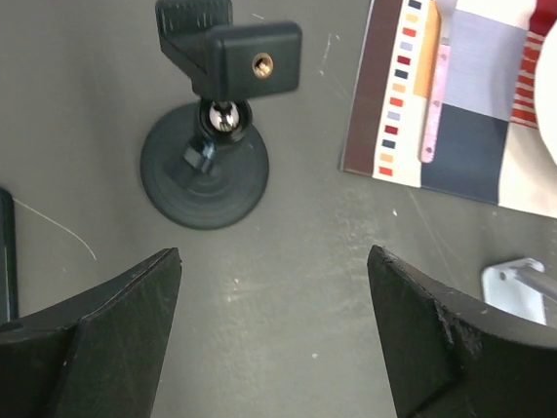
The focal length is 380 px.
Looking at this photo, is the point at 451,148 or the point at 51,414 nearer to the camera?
the point at 51,414

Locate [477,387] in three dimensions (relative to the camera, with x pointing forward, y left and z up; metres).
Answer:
(0.069, -0.036, -0.032)

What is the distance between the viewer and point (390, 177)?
0.374 metres

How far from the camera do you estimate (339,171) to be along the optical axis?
368 mm

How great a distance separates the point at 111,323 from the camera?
88 mm

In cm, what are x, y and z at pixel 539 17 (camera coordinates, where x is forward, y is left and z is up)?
(40.3, -27.5, 20.2)

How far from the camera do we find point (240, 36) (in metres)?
0.124

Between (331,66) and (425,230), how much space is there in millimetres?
188

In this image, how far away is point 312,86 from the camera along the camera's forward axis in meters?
0.360

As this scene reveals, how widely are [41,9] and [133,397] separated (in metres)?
0.344

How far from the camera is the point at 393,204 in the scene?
1.248 ft

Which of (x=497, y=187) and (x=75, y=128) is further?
(x=497, y=187)

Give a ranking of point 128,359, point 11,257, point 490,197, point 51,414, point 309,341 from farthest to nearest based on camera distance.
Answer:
point 490,197
point 309,341
point 11,257
point 128,359
point 51,414

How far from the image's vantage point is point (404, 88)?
0.377 meters

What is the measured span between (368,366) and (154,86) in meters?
0.336

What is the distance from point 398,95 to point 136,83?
9.74 inches

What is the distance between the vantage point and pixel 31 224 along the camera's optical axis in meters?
0.316

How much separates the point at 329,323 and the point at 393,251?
0.095 metres

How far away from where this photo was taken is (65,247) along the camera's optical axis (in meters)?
0.322

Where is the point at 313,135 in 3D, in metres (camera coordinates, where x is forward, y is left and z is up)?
(0.362, -0.033, 0.069)

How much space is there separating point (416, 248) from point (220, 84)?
1.028 feet

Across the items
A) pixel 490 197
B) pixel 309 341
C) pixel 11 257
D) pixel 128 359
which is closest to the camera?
pixel 128 359

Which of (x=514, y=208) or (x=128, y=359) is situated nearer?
(x=128, y=359)
